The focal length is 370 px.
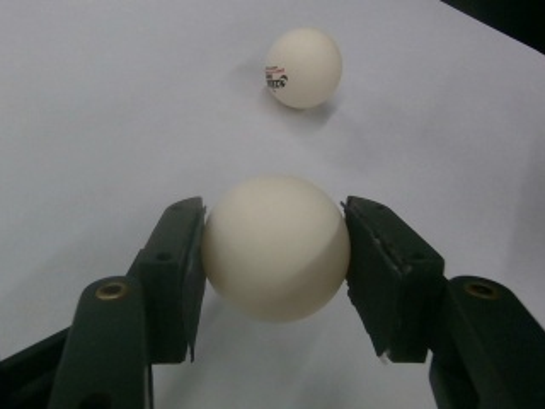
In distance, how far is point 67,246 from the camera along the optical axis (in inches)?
5.23

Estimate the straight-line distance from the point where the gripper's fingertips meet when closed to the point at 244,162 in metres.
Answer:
0.07

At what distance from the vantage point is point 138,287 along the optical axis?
67mm

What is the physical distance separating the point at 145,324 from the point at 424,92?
0.24m

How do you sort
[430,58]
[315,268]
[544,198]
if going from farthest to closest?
1. [430,58]
2. [544,198]
3. [315,268]

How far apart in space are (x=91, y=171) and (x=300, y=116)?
0.370 ft

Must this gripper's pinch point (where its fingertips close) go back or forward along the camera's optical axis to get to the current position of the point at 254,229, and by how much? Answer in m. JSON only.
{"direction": "back", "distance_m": 0.033}

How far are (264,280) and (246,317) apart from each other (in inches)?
2.38

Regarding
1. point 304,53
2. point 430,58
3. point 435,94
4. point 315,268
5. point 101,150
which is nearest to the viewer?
point 315,268

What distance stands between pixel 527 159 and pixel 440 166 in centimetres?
6.6

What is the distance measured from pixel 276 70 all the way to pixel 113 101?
8.2 cm

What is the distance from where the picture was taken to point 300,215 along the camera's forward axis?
83 mm

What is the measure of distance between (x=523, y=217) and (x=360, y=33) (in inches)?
6.35

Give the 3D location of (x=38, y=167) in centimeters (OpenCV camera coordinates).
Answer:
(-9.8, -1.5, 14.6)

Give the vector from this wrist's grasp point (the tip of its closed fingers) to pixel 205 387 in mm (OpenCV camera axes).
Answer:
(-22, 54, 8)

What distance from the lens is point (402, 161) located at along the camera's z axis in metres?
0.21

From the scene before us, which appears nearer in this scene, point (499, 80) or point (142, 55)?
point (142, 55)

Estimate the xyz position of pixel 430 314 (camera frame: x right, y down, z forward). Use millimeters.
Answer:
(29, 21, 72)

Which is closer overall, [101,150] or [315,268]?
[315,268]

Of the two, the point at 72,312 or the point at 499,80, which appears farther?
the point at 499,80

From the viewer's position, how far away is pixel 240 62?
0.718 feet

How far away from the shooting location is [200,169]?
0.17 m

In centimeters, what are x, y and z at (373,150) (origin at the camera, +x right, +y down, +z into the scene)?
(5.5, -2.9, 20.7)

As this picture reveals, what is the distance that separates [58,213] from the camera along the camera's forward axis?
0.14 m

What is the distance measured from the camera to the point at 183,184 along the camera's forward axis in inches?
6.38

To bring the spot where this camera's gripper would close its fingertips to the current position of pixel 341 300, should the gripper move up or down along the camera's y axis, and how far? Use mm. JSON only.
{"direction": "down", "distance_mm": 31}

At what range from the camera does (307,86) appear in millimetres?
184
